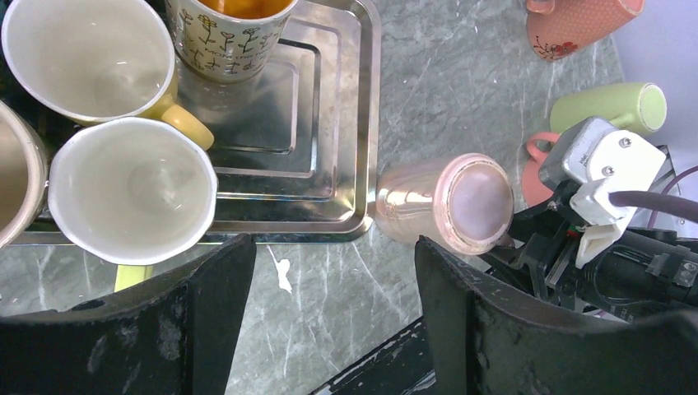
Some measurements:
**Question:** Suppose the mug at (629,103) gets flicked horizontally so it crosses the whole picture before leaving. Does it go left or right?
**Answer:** Left

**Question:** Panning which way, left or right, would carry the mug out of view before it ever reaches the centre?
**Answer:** Left

